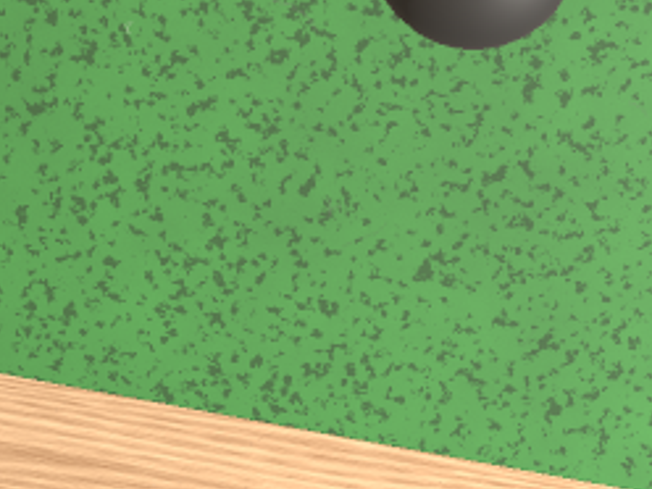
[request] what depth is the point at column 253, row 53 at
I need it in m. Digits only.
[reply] 0.399
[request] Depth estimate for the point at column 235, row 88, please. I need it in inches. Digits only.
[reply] 15.9
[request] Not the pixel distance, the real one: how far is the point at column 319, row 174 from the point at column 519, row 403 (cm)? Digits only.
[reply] 10.1
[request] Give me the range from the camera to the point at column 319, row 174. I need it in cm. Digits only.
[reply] 41.6
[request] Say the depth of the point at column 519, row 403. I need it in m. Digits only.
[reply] 0.454
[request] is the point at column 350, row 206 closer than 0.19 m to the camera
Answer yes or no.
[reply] no
